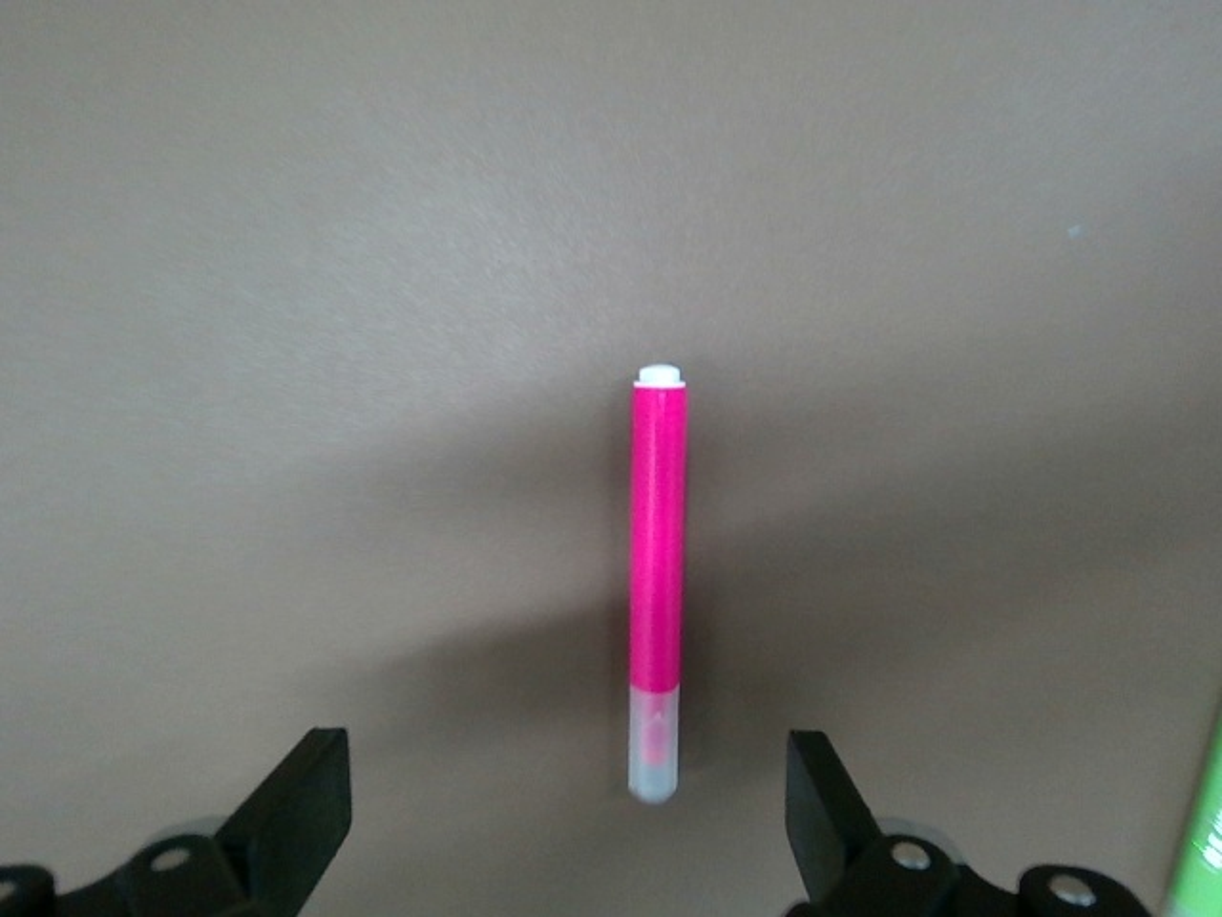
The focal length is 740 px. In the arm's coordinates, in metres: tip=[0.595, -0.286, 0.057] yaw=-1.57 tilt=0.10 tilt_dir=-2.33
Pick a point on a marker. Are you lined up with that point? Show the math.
Marker: pixel (657, 554)
Where the gripper would land: (567, 636)
Offset right in the picture ≈ 0.027 m
Offset up in the picture ≈ 0.028 m
Picture right, in the arm's axes = (cos(yaw), sin(yaw)) = (cos(-1.57), sin(-1.57)) = (0.001, -1.000)
Picture up, in the arm's axes = (-sin(yaw), cos(yaw)) = (1.000, 0.001)
Move = offset right × picture right + offset up × picture up = 0.027 × (0.001, -1.000) + 0.028 × (1.000, 0.001) = (0.028, -0.027) m
Goal = tip + move = (0.595, -0.286) + (0.028, -0.027) = (0.623, -0.313) m
Distance to move = √(0.028² + (-0.027)²) = 0.039 m
Lined up (within 0.02 m)? 0.039 ≥ 0.02, so no
